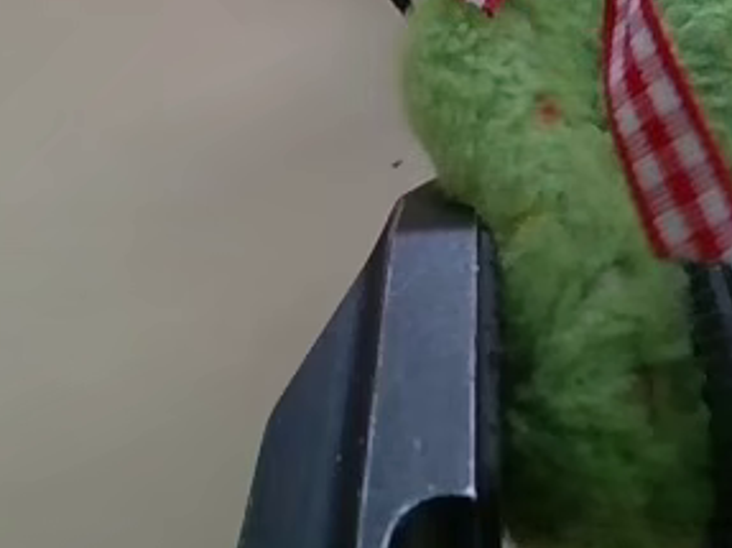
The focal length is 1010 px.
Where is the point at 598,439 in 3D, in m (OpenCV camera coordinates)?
(0.016, 0.011, 0.068)

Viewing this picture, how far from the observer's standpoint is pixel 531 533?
0.234 feet

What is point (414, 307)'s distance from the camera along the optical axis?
0.07m

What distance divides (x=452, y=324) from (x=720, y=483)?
0.81 inches

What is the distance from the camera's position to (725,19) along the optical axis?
0.08m

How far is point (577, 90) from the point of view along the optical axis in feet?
0.26

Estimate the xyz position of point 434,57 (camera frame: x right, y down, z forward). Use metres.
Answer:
(0.006, -0.018, 0.084)

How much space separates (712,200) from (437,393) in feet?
0.09

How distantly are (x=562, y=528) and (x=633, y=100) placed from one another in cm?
3.3

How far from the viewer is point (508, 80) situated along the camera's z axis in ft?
0.26

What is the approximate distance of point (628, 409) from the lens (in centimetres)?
6.8

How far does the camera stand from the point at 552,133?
7.7 cm

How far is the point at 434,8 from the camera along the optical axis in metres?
0.09

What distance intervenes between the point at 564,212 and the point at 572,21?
0.02 meters

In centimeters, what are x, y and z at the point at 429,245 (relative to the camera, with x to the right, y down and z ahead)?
(0.5, -0.2, 7.6)

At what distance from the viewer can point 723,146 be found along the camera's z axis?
80mm
